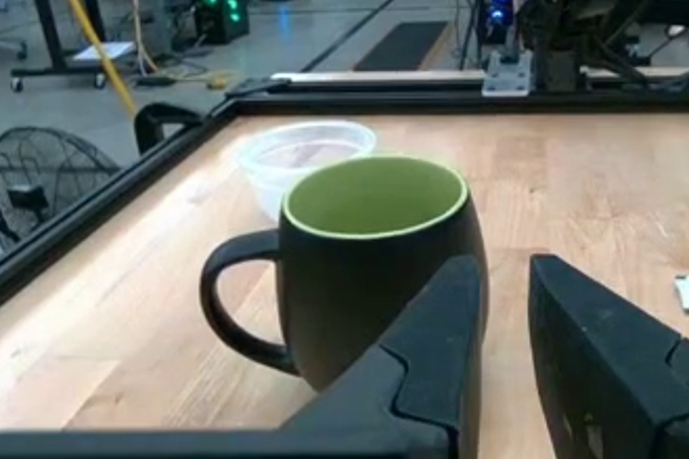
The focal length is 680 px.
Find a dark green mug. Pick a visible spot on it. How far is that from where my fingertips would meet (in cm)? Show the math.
Where the fingertips would meet: at (498, 276), depth ≈ 11.0 cm
Dark green mug: at (375, 267), depth ≈ 27.4 cm
Ahead = object depth - fingertip depth = 27.4 - 11.0 = 16.4 cm
Right of the fingertips ≈ -3.4 cm
Down from the fingertips ≈ 2.5 cm
Straight-line distance = √(ahead² + right² + down²) = √(16.4² + (-3.4)² + 2.5²) = 16.9 cm
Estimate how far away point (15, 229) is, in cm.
175.6
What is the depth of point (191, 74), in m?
4.328
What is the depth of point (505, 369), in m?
0.346
